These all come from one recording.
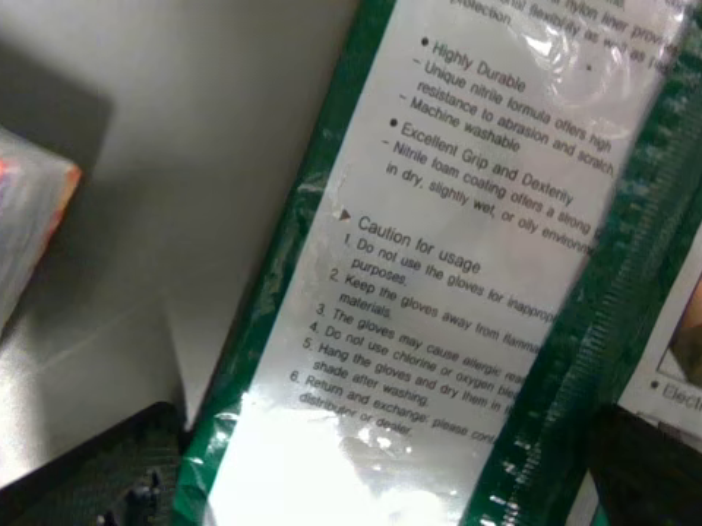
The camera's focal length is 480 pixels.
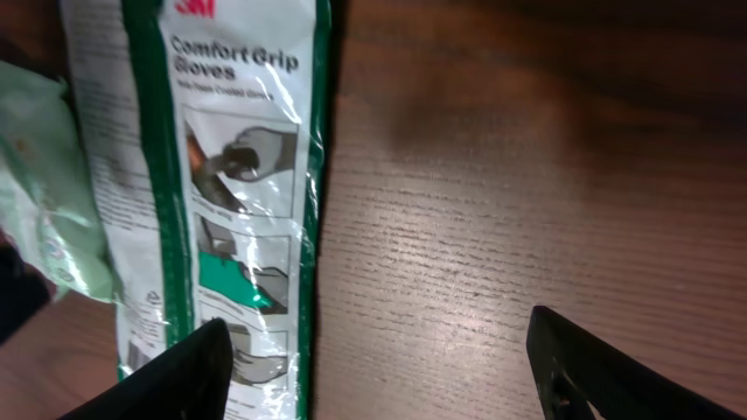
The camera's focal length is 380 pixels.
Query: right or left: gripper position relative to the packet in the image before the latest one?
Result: left
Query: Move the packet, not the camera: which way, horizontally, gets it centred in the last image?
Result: right
